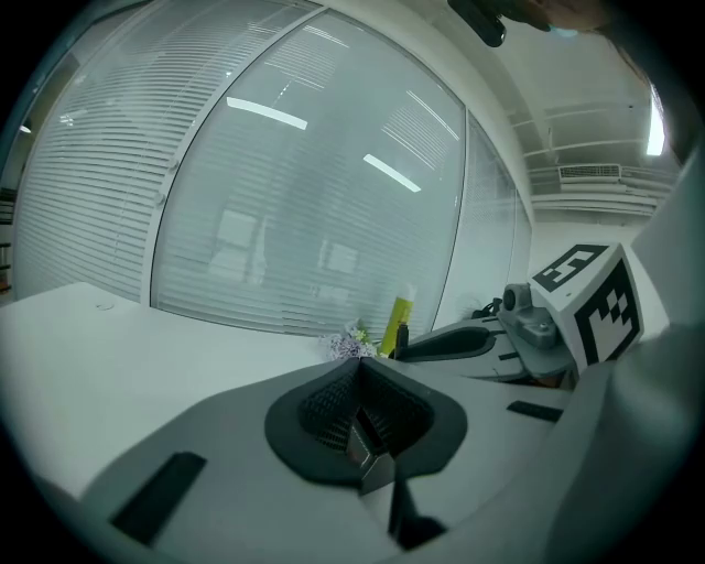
viewer distance to pixel 302,143: 39 cm
camera range to pixel 343,336: 40 cm
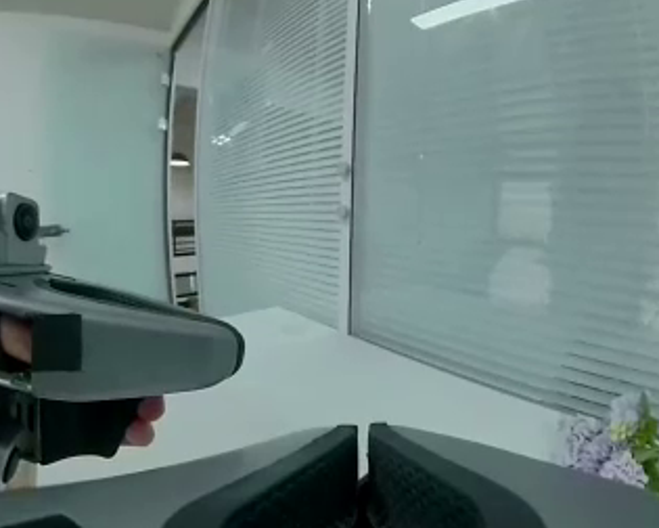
viewer distance to pixel 262,371: 56 cm
camera range to pixel 482,229: 47 cm
